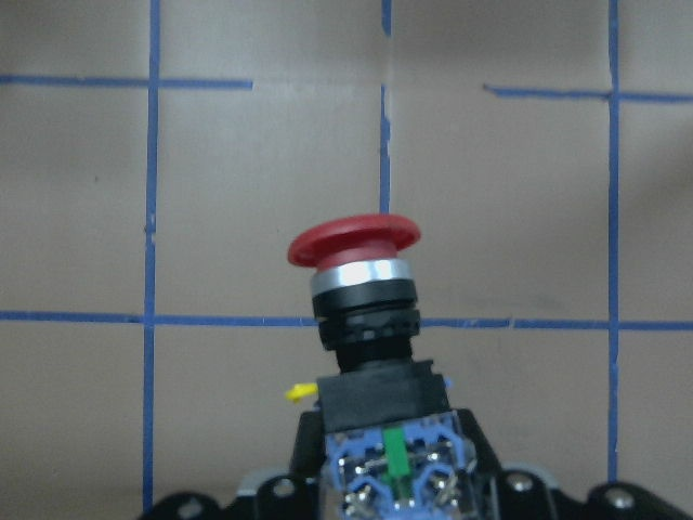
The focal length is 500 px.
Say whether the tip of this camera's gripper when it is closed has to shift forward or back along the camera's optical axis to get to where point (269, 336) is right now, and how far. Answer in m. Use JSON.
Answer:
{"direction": "forward", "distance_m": 0.354}

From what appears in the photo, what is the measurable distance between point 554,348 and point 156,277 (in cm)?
41.5

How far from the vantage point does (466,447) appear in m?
0.132

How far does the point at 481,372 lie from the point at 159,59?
461mm

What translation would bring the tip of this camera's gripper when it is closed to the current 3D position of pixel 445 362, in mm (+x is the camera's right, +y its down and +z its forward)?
(87, 47, 357)

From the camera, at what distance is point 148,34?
517 mm

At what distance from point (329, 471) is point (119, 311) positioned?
44.0 cm

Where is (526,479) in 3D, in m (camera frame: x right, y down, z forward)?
(0.040, 0.049, 0.112)

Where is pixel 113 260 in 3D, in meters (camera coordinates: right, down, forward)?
(-0.240, 0.000, 0.513)

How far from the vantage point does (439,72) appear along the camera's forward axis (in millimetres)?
522

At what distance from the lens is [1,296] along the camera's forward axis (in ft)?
1.673

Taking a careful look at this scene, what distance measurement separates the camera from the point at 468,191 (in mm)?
520

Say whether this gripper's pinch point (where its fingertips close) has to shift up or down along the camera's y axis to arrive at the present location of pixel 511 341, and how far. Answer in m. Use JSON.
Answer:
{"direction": "down", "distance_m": 0.026}

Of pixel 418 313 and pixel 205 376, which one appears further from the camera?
pixel 205 376

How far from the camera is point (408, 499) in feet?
0.430

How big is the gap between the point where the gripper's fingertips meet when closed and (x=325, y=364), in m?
0.360

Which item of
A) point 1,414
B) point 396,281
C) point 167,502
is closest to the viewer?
point 167,502

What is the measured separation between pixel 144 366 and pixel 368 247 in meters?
0.426

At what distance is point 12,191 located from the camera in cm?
51.2

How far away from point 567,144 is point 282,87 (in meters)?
0.302

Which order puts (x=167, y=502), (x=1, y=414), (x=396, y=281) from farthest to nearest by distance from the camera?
(x=1, y=414)
(x=396, y=281)
(x=167, y=502)

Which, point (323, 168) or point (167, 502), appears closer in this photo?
point (167, 502)

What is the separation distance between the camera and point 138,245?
514 millimetres

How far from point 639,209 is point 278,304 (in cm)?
38.7

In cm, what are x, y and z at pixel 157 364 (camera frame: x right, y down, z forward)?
(-19.4, 10.6, 51.2)

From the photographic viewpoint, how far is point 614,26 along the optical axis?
52.6cm

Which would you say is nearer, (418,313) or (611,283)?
(418,313)
